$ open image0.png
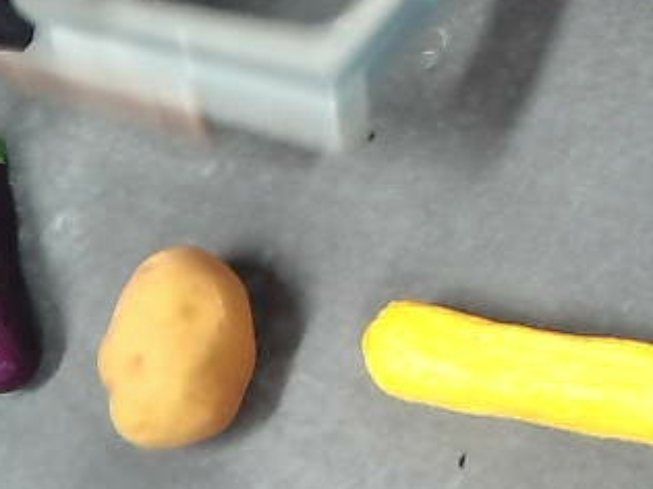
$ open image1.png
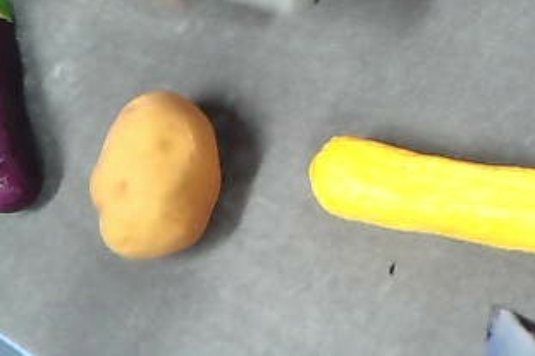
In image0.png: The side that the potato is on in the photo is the left.
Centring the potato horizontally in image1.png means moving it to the right.
